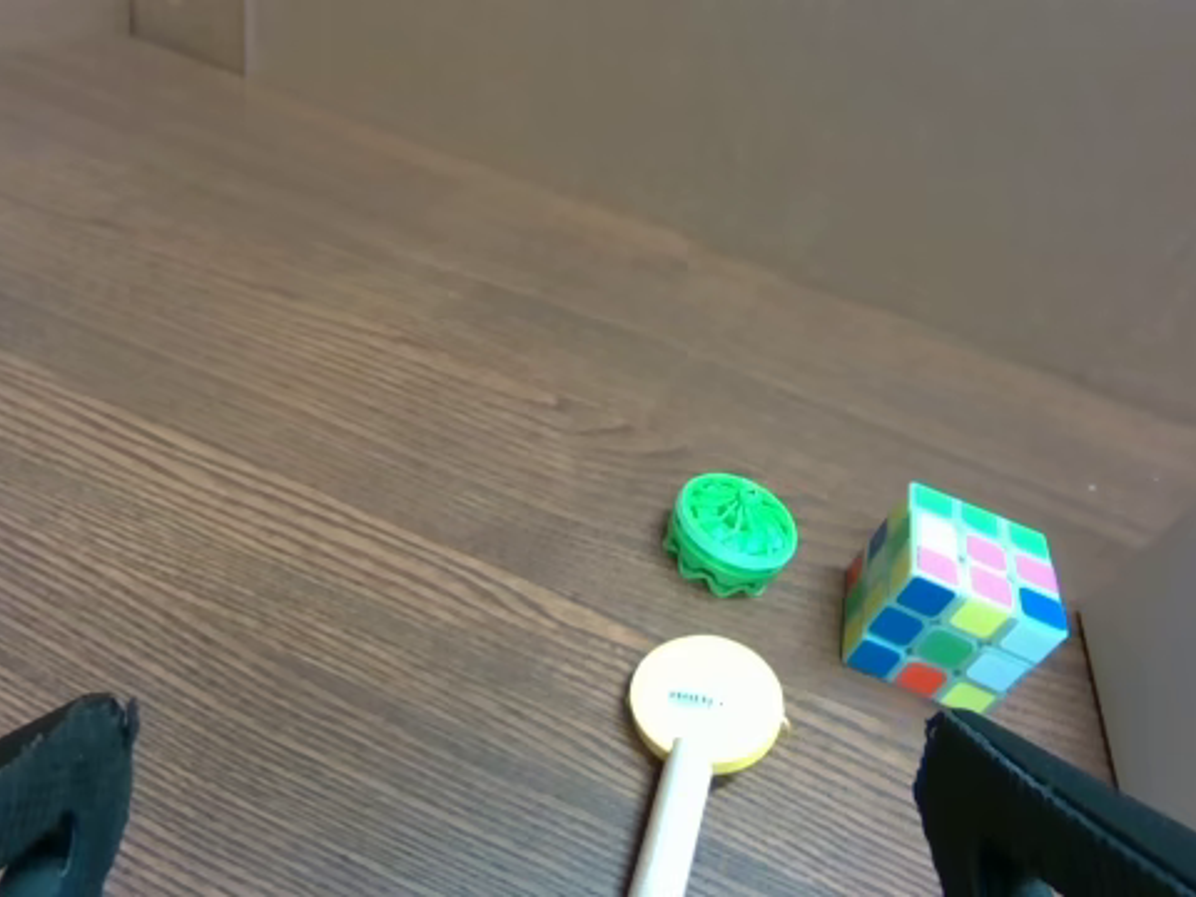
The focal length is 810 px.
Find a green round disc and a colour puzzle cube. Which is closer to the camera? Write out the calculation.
Green round disc: at (731, 534), depth ≈ 32.9 cm
Colour puzzle cube: at (958, 624), depth ≈ 28.9 cm
Comparison: 28.9 < 32.9
Closer: colour puzzle cube
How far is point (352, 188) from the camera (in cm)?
53.6
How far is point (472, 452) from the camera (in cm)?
36.4
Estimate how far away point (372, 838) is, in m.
0.23
